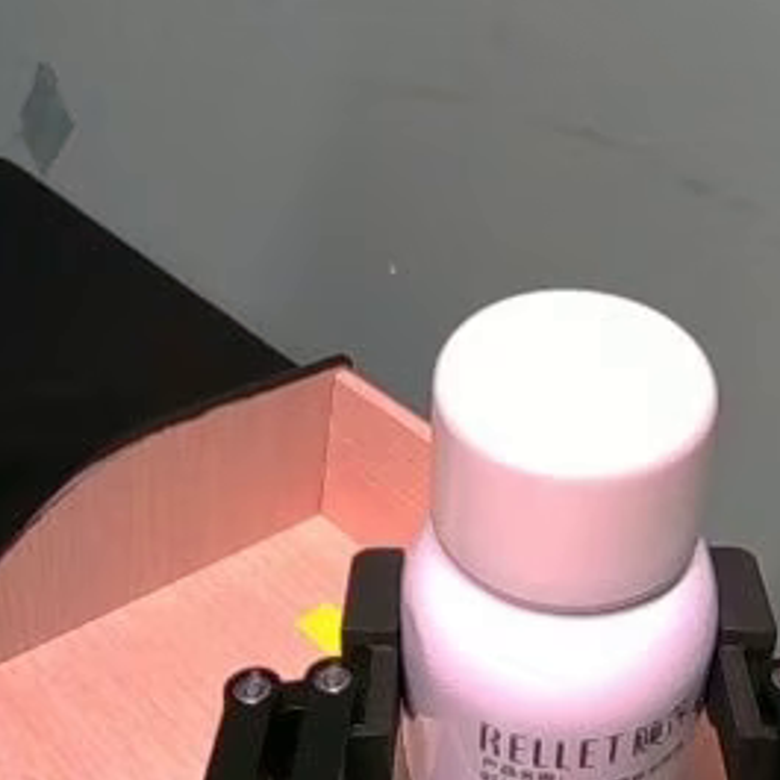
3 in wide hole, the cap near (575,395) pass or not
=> yes
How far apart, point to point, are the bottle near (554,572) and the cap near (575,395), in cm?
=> approx. 2.0 cm
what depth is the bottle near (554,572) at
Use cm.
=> approx. 12.8 cm
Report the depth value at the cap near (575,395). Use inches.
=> approx. 5.2 in
